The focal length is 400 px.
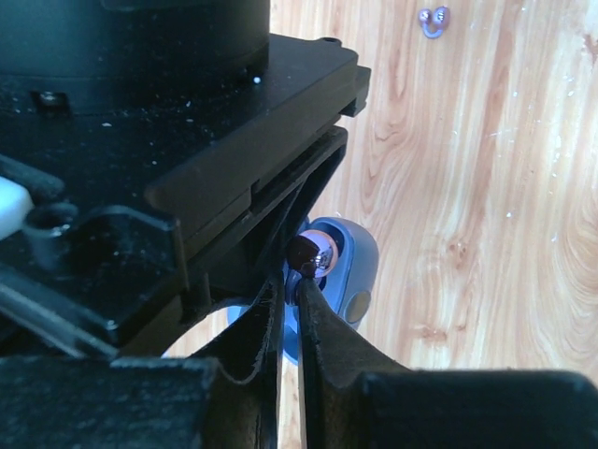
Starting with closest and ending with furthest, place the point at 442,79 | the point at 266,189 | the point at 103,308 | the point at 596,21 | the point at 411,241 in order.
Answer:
the point at 103,308 → the point at 266,189 → the point at 596,21 → the point at 442,79 → the point at 411,241

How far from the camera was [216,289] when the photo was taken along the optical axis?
106mm

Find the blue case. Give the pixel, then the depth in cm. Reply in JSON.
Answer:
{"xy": [356, 267], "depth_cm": 16.5}

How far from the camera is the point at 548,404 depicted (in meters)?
0.033

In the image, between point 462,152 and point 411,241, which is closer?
point 462,152

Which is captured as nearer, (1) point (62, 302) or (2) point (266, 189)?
(1) point (62, 302)

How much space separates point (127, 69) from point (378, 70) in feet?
1.324

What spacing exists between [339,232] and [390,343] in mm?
311

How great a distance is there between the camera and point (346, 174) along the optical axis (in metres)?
0.452

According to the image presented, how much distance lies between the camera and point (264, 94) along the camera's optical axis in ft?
0.221

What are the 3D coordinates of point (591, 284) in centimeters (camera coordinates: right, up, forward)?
(23.9, -4.9, 32.6)

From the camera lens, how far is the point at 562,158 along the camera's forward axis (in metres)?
0.331

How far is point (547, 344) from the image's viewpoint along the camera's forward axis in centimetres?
34.9

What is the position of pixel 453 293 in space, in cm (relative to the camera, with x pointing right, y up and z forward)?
(15.1, -6.7, 39.3)

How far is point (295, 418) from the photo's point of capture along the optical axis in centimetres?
6.7

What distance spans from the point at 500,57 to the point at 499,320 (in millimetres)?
235

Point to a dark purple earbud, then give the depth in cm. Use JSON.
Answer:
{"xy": [311, 254], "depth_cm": 14.8}

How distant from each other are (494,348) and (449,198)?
0.146 m

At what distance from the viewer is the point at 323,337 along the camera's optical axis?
0.279 ft
